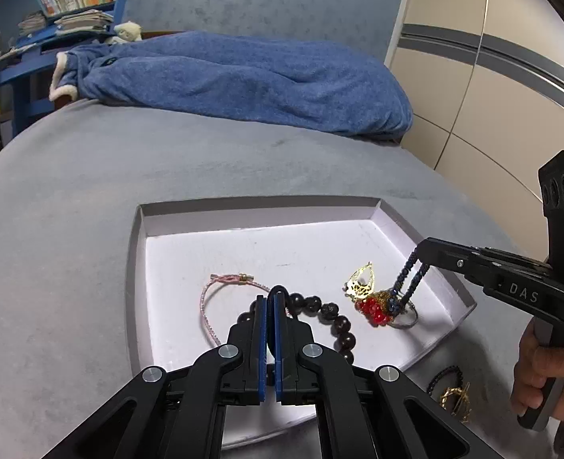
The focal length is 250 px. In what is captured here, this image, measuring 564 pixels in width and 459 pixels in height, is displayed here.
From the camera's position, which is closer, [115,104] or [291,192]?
[291,192]

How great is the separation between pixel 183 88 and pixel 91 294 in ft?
2.44

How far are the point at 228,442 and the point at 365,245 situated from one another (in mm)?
244

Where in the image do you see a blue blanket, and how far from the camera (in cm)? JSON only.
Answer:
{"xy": [252, 82], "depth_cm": 71.4}

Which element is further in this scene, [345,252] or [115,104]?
[115,104]

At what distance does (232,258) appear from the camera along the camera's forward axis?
21.2 cm

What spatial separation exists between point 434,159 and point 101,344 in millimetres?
1697

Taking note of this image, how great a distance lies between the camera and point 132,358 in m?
0.09

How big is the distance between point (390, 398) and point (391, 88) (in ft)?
3.52

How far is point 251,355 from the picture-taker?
0.242 ft

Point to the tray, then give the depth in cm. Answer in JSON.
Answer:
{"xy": [140, 258], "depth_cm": 16.7}

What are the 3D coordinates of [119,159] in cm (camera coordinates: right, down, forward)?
(-26.2, -11.8, 32.4)

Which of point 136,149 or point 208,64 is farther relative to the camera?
point 208,64

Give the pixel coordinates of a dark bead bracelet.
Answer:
[331,314]

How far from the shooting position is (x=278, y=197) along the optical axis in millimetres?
247

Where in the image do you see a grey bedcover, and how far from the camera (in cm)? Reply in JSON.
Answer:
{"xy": [72, 202], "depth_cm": 21.6}

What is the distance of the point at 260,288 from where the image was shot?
194 millimetres

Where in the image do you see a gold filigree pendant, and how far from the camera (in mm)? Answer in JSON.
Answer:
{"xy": [361, 282], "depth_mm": 226}

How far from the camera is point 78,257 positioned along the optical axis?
0.17 metres

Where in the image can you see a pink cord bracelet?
(208, 302)

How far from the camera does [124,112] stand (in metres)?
0.56

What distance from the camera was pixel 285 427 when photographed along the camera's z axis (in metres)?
0.11

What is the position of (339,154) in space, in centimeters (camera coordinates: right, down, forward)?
(14.3, -18.7, 58.2)
